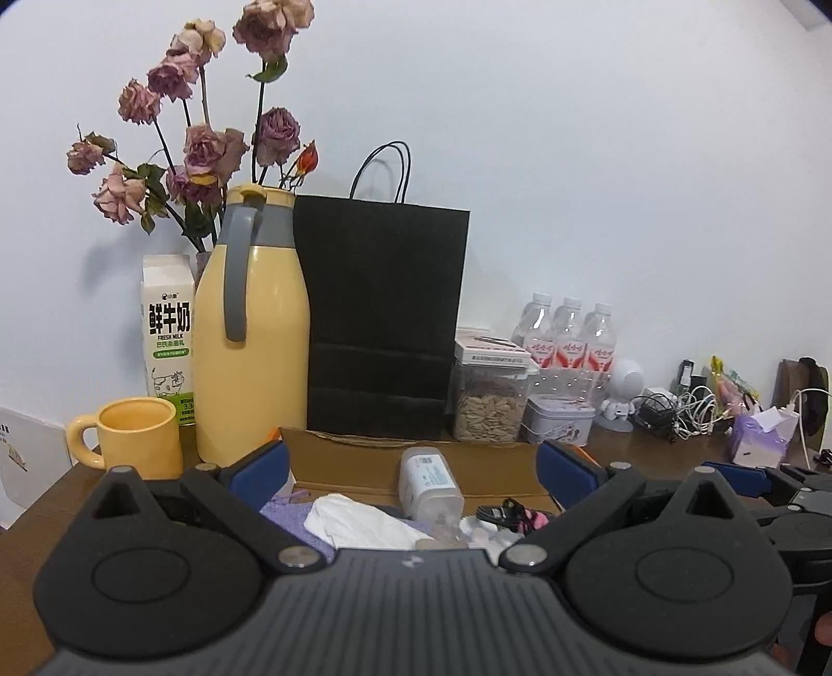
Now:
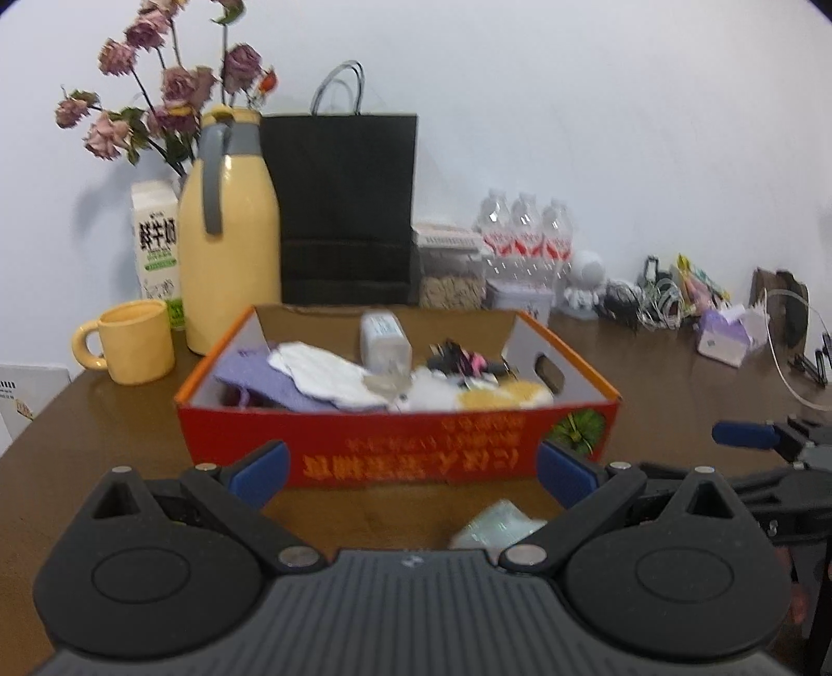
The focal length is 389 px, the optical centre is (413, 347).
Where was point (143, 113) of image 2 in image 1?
[163, 172]
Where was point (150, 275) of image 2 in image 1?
[158, 363]
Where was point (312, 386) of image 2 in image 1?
hidden
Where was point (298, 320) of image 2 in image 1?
[330, 448]
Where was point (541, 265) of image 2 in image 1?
[581, 377]
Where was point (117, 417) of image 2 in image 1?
hidden
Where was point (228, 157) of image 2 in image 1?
[256, 248]
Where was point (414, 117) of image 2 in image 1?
[465, 213]
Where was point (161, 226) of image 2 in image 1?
[174, 310]
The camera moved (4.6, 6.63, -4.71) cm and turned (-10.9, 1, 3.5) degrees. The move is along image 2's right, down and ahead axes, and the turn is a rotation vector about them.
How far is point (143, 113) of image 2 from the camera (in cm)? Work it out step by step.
In image 1: (163, 172)
Lens distortion: too large to triangulate
Depth by eye ≈ 41.6 cm
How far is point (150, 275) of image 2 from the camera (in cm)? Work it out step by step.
In image 1: (158, 363)
Lens distortion: too large to triangulate
Depth by eye ≈ 46.8 cm
